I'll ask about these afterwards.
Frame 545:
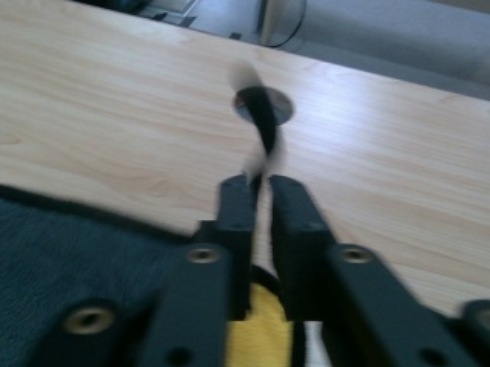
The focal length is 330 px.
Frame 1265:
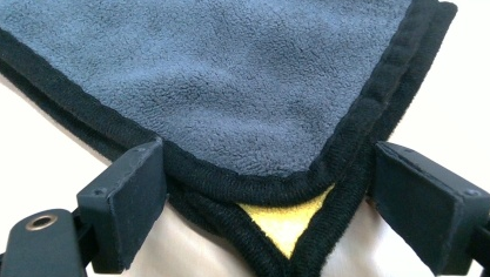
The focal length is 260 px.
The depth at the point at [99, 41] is 146 millimetres.
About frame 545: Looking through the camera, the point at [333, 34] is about 1607 millimetres away.
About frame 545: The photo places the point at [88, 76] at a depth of 269 millimetres.
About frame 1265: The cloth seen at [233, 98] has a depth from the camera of 121 millimetres.
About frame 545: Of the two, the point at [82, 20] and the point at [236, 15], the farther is the point at [236, 15].
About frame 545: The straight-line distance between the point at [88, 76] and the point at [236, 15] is 1589 millimetres.
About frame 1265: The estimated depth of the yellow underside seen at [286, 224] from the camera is 92 millimetres.
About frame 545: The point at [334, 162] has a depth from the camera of 242 millimetres.
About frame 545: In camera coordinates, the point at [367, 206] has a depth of 221 millimetres.
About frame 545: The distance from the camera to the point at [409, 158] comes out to 252 millimetres.
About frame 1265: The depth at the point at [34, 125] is 130 millimetres.
